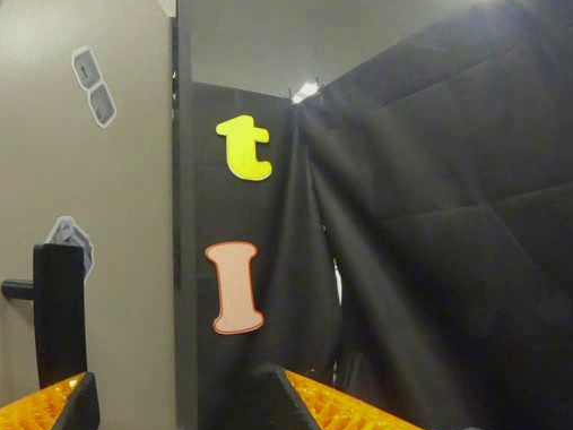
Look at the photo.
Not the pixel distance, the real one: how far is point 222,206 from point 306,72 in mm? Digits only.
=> 782
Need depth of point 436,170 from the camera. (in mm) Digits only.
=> 897
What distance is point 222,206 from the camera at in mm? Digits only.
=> 1144
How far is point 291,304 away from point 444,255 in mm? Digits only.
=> 556
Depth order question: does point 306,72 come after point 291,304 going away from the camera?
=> yes
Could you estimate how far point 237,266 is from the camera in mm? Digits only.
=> 1113
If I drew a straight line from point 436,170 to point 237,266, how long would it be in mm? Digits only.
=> 669
